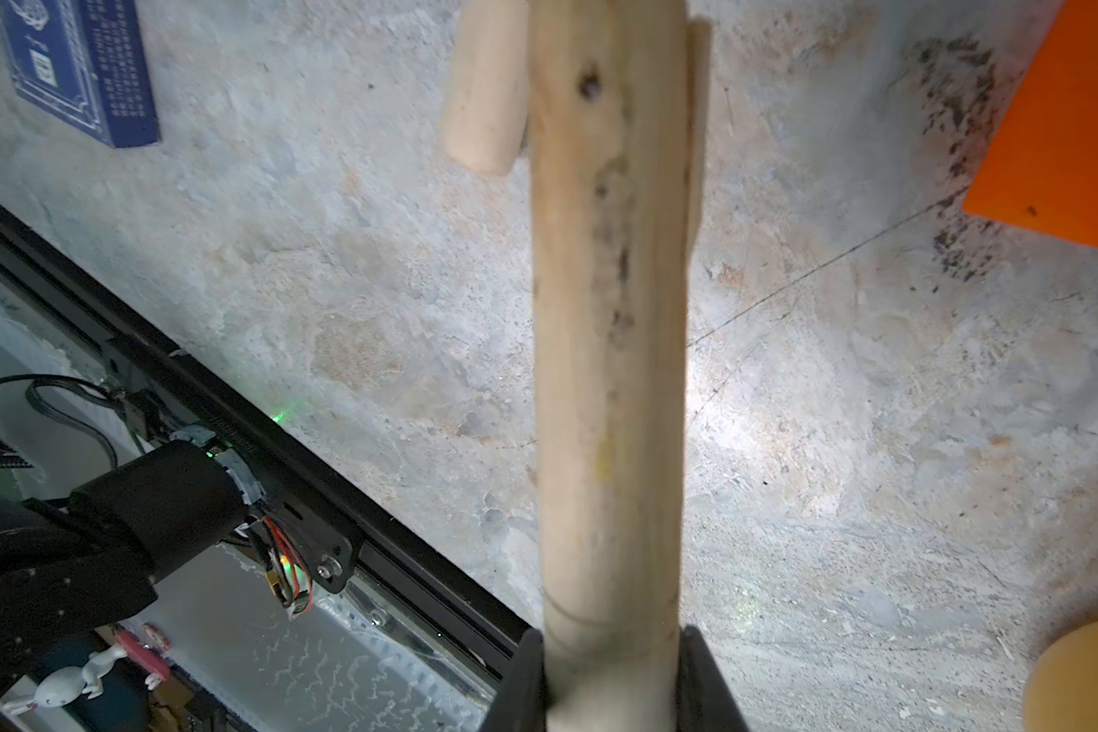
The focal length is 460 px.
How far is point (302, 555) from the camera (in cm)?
30.6
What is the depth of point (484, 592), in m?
0.277
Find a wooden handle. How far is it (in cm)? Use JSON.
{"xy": [609, 707], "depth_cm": 6.9}
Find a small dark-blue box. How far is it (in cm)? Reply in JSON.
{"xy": [69, 28], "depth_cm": 17.8}
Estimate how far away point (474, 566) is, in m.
0.266
